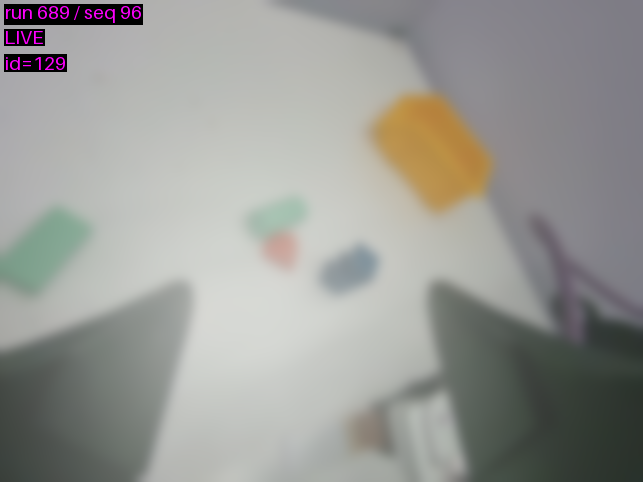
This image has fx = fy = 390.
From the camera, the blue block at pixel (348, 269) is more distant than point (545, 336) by 316 mm.
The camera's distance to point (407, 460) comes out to 218 mm.
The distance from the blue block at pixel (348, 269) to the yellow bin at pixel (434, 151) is 263 mm.
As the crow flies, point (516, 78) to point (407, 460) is 752 mm.
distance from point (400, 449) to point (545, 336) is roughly 166 mm
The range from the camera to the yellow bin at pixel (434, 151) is 563 mm.
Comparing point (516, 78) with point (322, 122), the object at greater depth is point (516, 78).
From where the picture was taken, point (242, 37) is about 511 mm away.
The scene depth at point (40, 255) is 263 mm.
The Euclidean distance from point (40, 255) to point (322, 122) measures 383 mm.
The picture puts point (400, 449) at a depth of 223 mm.
